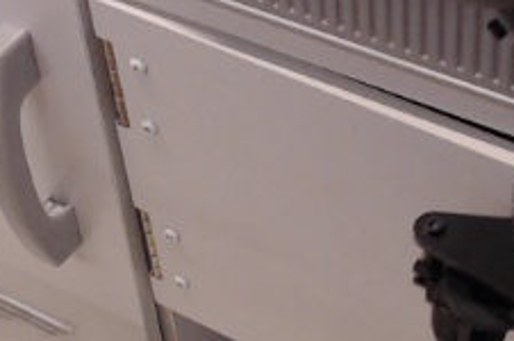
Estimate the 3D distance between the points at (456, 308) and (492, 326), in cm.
3.3
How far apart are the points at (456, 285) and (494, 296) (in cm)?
1.2
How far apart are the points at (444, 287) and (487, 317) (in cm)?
1.8
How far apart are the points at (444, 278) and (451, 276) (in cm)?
0.3
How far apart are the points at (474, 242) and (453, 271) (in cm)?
1.3
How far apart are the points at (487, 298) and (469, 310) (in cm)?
0.7
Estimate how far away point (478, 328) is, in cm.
42.5
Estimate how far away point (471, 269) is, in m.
0.403
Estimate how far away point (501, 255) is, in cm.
40.5
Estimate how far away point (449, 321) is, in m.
0.418
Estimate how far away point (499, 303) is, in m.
0.416
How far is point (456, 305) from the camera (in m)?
0.413
